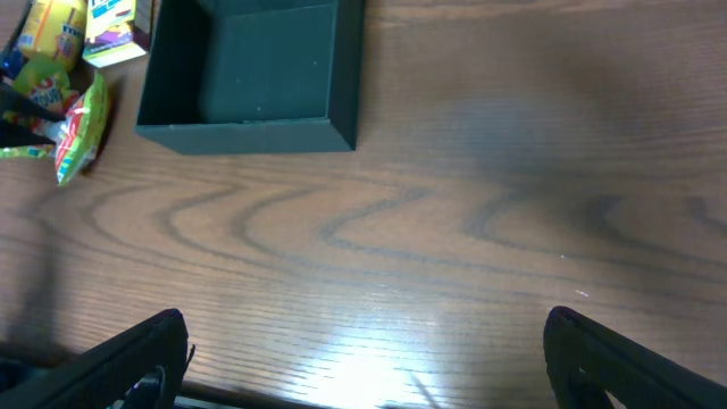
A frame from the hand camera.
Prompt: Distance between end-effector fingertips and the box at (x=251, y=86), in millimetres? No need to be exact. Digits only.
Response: 383

